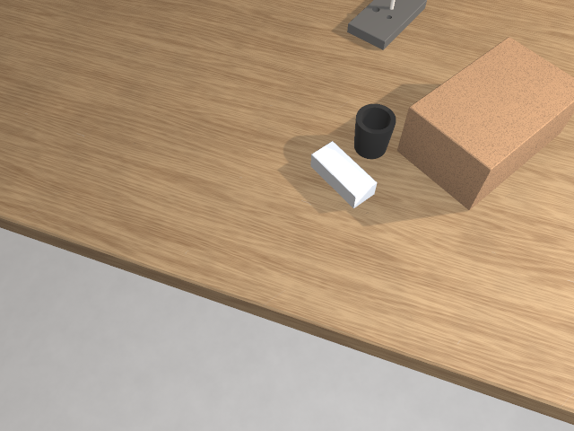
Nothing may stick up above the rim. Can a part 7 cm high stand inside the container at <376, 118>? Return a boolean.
False
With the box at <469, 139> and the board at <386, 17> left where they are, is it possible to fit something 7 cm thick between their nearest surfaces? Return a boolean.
True
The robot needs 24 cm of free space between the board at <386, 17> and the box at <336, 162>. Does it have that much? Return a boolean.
False
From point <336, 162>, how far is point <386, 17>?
Roughly 23 cm
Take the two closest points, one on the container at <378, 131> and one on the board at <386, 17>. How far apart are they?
Roughly 12 cm
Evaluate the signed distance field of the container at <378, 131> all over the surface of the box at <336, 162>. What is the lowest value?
Roughly 2 cm
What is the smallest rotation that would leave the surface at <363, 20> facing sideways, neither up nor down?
Roughly 90 deg
